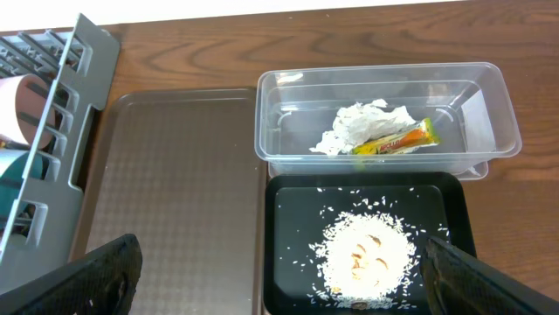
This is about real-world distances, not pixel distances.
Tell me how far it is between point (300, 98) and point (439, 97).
Approx. 0.213 meters
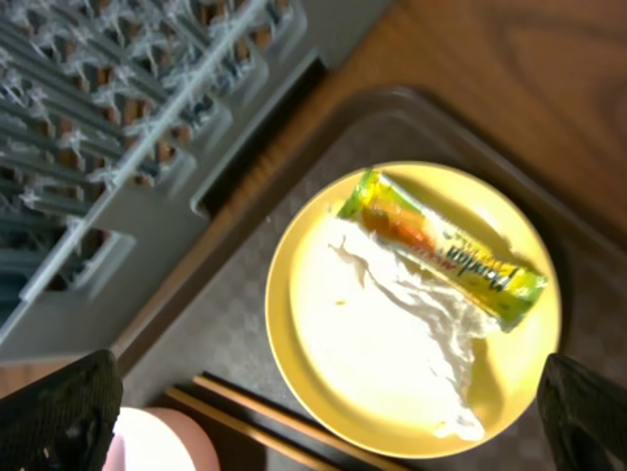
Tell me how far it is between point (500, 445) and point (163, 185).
Approx. 0.275 meters
